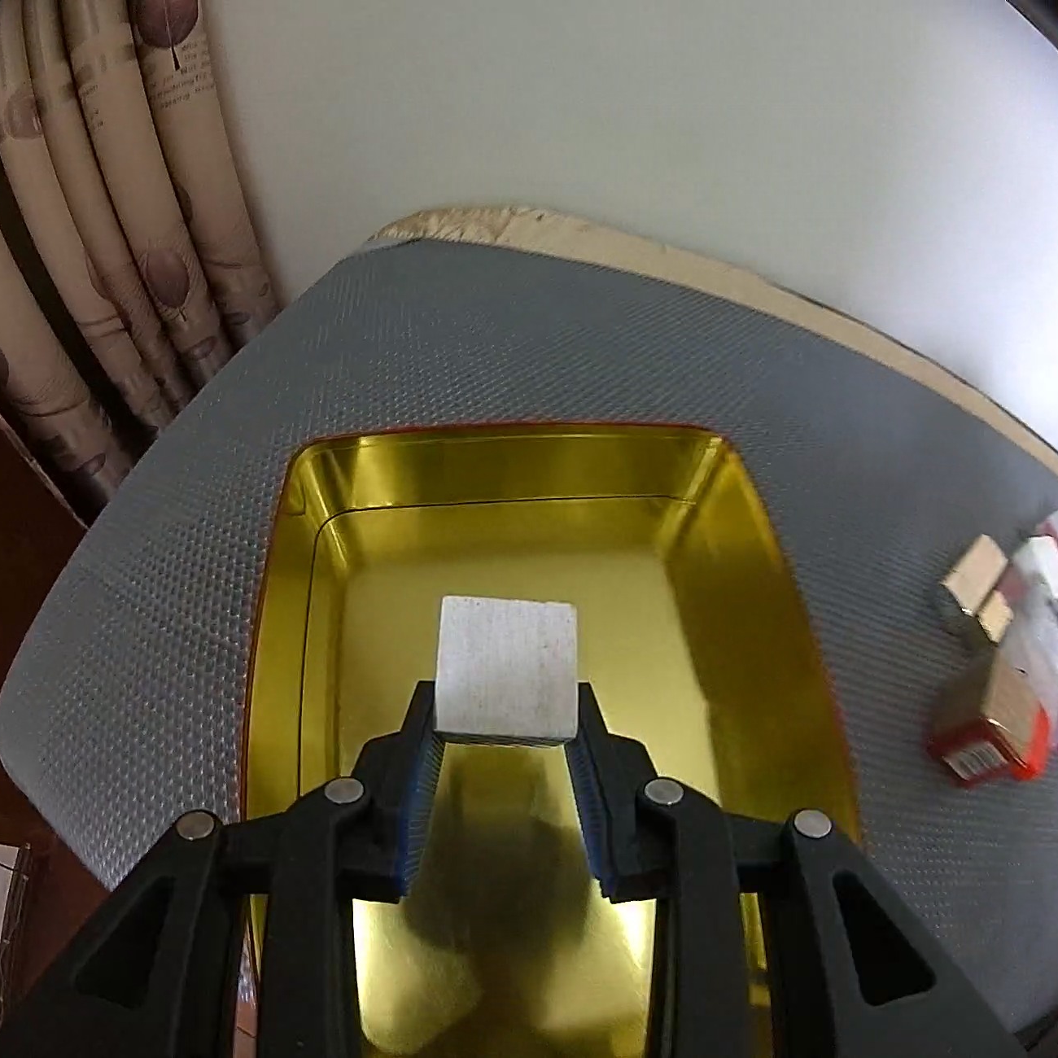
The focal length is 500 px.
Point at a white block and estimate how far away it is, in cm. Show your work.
Position in the image: (508, 655)
Edge pixels: (504, 743), (511, 600)
Span in the image = √((511 - 504)² + (743 - 600)²) = 143 px
Real span ≈ 3.1 cm
Distance = focal length × real span / span in the image = 500 × 3.1 / 143 = 10.8 cm
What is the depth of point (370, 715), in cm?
17.4
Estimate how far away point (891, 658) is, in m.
0.188
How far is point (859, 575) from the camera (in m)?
0.212
